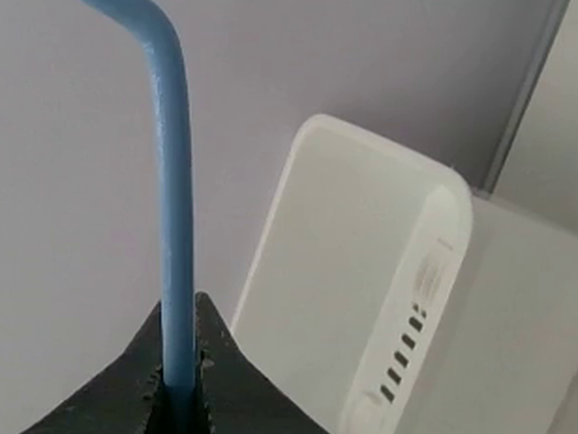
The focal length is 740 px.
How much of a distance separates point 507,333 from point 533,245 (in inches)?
2.36

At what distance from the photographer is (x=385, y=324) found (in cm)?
74.8

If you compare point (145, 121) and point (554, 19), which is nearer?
point (145, 121)

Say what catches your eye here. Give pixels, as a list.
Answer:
- blue hanger (164, 123)

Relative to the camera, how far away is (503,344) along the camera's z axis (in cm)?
50.1

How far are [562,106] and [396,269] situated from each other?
218 millimetres

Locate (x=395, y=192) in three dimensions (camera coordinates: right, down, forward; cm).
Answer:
(10.0, -2.4, 72.4)

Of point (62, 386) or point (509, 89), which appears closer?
point (62, 386)

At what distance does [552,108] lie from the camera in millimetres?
649

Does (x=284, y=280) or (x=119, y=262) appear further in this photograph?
(x=284, y=280)

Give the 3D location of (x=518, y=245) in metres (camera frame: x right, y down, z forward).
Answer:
(0.144, 0.018, 0.485)

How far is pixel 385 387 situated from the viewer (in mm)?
725

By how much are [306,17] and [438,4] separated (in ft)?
0.43

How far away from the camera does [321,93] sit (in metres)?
0.69

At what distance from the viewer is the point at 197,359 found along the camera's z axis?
106 mm

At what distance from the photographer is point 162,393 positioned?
0.10 m

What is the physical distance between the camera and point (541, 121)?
2.161 feet

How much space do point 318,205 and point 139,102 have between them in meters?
0.20
